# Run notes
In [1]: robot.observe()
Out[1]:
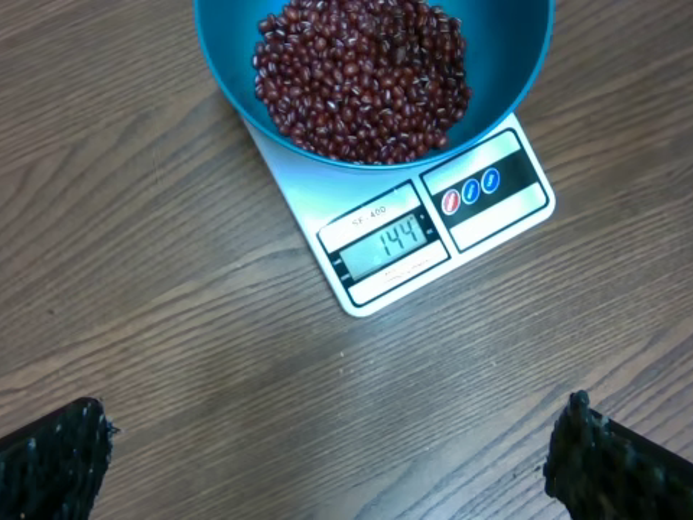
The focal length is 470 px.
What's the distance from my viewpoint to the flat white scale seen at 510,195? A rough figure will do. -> Approximately 30 cm.
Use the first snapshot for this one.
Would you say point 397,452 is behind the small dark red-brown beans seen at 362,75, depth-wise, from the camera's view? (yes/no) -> yes
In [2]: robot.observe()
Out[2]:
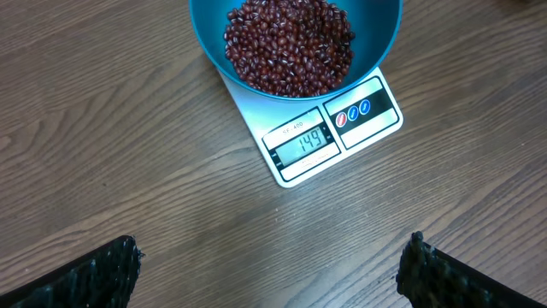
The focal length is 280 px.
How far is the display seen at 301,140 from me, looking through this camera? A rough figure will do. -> About 29 cm.
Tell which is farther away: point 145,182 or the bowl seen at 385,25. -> Point 145,182, by depth.
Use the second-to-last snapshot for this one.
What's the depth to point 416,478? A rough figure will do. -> Its depth is about 30 cm.
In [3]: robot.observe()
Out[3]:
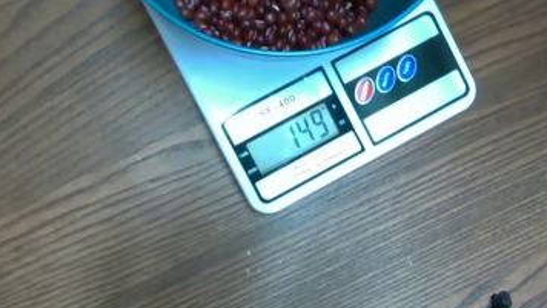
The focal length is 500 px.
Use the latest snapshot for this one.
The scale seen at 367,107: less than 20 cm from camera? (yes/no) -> no
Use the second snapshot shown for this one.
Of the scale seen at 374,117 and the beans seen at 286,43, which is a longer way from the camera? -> The scale, I'd say.
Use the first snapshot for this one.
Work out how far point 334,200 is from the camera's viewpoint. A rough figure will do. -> It's about 29 cm away.
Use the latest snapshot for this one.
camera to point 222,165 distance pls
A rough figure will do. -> 30 cm from the camera.
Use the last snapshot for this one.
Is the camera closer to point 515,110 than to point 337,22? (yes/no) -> no
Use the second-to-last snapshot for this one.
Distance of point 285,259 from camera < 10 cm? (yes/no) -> no
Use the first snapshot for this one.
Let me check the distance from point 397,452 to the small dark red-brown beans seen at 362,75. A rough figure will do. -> Around 23 cm, point to point.
